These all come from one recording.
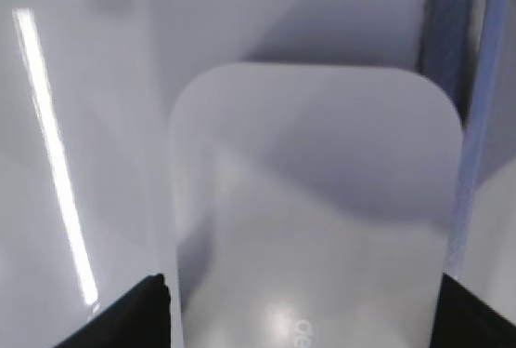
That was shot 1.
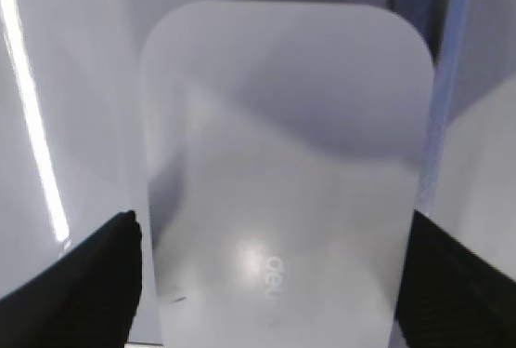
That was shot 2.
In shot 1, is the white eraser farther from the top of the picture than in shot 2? yes
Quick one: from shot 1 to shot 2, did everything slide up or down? up
